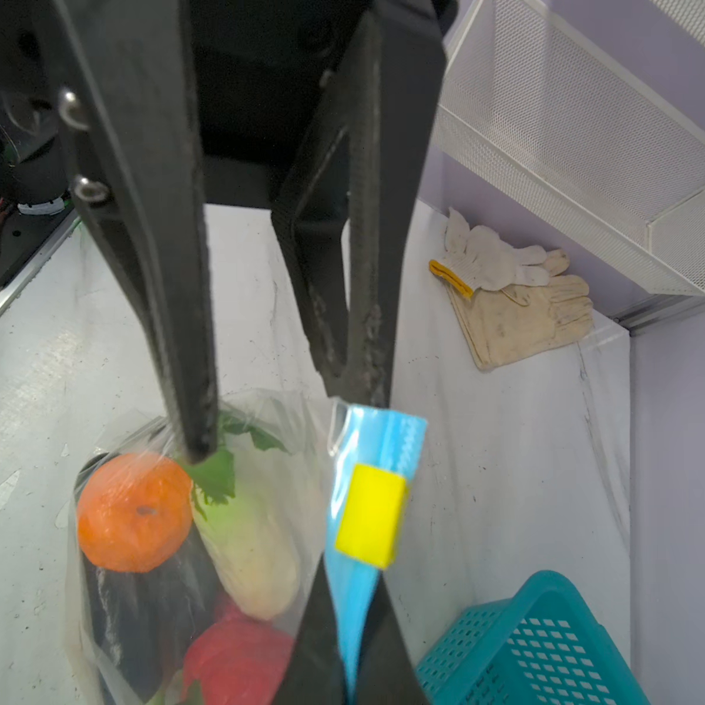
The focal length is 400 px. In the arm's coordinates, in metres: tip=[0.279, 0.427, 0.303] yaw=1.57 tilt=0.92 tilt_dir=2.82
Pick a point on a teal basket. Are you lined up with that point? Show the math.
Teal basket: at (528, 647)
Where the gripper would land if lowered straight down: (214, 529)
Error right in the image ≈ 0.278 m
Error up in the image ≈ -0.097 m
Image right, in the arm's axes = (cos(yaw), sin(yaw)) = (cos(1.57), sin(1.57)) = (0.001, 1.000)
Image up, in the arm's axes = (-sin(yaw), cos(yaw)) = (-1.000, 0.001)
Move = error right * image right + error up * image up = 0.278 * (0.001, 1.000) + (-0.097) * (-1.000, 0.001) = (0.097, 0.278) m
Goal = tip + move = (0.279, 0.427) + (0.097, 0.278) = (0.376, 0.705) m
Distance to move = sqrt(0.097^2 + 0.278^2) = 0.294 m
Lined up (within 0.02 m)? 0.294 >= 0.02, so no
